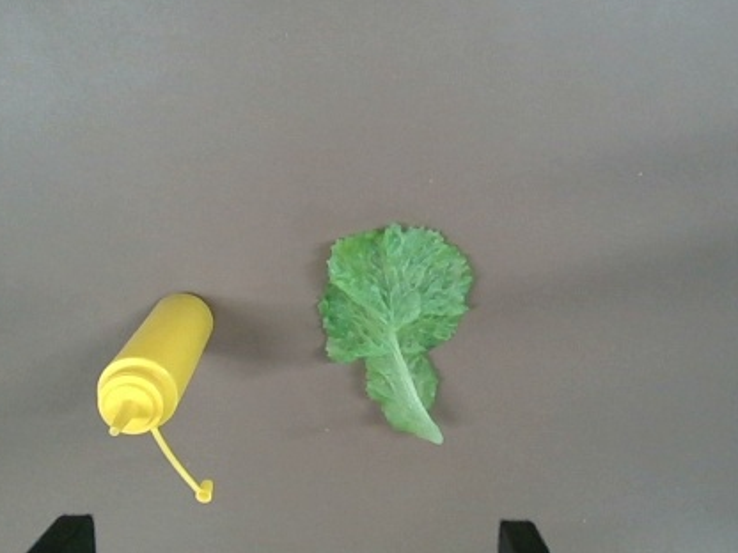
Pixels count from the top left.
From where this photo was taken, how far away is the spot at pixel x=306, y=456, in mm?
I'd say 570 millimetres.
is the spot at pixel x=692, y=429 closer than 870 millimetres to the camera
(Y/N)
Y.
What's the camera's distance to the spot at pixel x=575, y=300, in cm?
The depth is 54.1 centimetres.
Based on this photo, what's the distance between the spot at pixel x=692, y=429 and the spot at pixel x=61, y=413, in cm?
They're about 52.3 centimetres apart.
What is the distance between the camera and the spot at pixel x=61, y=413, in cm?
Depth: 54.9 centimetres.
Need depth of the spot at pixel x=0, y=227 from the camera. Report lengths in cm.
It's roughly 50.4 centimetres from the lens.
